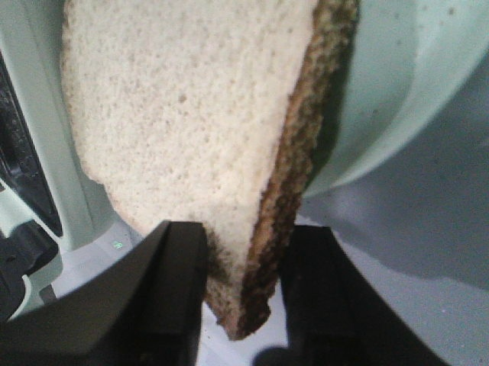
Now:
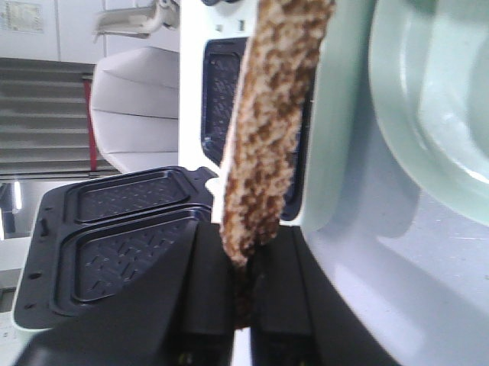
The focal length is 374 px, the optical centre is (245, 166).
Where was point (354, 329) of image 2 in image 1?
on the gripper
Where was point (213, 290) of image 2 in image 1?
on the gripper
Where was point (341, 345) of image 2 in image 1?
on the gripper
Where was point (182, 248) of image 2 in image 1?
on the gripper
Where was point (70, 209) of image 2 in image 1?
out of view
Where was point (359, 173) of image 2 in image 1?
hidden
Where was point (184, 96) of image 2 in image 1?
out of view
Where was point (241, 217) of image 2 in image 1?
moved
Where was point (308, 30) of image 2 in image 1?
moved
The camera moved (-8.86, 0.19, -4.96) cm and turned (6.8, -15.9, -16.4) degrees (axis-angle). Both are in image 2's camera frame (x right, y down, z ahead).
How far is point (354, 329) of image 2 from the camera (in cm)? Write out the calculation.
Match in image 1: it moves with the camera, so can't triangulate
Depth ~ 7.3 cm
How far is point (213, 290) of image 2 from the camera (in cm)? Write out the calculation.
Match in image 1: it moves with the camera, so can't triangulate
Depth ~ 8.5 cm
